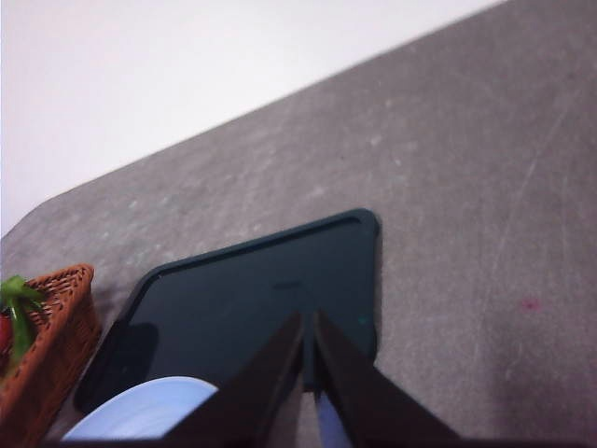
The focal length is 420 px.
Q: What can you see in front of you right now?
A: A dark, shallow rectangular tray sits on a grey-brown speckled surface, with a pale rounded object in front of it, part of a brown basket holding something green and red at the left, and dark gripper fingers at the bottom.
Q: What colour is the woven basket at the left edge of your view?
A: Reddish brown
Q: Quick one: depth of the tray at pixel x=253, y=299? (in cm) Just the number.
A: 34.4
